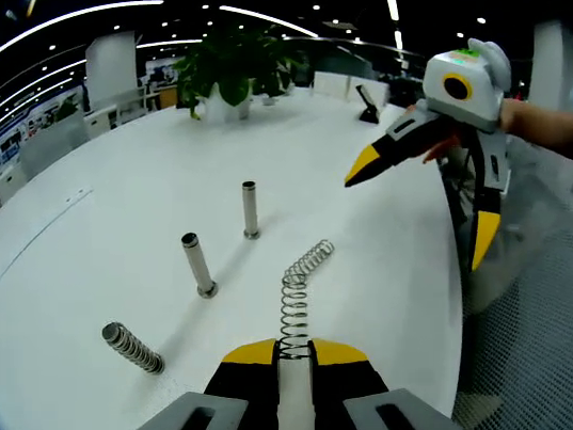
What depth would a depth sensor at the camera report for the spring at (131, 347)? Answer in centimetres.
9.0 cm
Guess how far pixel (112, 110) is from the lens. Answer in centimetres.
191.0 cm
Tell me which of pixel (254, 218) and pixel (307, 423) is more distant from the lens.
pixel (254, 218)
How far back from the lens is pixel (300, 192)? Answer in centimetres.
30.1 cm
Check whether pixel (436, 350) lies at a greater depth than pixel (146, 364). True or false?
true
